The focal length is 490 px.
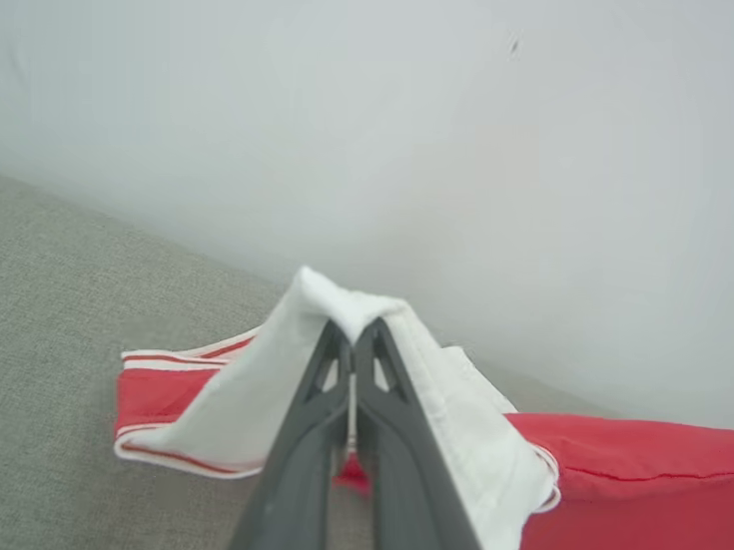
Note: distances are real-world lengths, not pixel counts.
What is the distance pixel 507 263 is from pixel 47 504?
1.593ft

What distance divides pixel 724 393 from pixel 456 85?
62.2cm

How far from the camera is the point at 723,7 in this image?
42.6 cm

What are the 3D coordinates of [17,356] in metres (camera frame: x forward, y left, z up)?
(0.230, 0.173, -0.041)

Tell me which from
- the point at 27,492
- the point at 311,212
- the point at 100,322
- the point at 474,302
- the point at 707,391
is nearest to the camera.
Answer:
the point at 27,492

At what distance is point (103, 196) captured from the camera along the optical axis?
1.583 ft

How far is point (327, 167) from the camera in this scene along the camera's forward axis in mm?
481

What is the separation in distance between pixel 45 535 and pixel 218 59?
37.7 centimetres

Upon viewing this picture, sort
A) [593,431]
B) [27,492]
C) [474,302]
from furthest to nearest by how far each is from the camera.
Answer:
1. [474,302]
2. [593,431]
3. [27,492]

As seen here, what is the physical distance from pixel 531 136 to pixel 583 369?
13.88 inches

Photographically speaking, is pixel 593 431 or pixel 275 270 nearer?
pixel 593 431

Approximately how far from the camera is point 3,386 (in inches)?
8.45

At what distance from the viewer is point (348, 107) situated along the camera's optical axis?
45.0 cm

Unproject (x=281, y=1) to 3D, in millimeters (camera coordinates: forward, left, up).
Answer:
(398, 71, 226)

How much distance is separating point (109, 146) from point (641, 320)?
0.645 meters

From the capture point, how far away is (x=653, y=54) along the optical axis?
0.444 metres

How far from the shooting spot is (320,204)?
0.503 meters

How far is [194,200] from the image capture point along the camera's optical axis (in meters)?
0.492

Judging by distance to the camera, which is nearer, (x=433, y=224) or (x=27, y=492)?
(x=27, y=492)

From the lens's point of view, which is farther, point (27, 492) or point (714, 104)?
point (714, 104)

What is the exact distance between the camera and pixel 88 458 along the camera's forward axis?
0.209m

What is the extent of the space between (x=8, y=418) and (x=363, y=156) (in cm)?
36.1

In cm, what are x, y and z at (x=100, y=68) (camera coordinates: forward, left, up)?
(41.6, 23.5, 18.3)
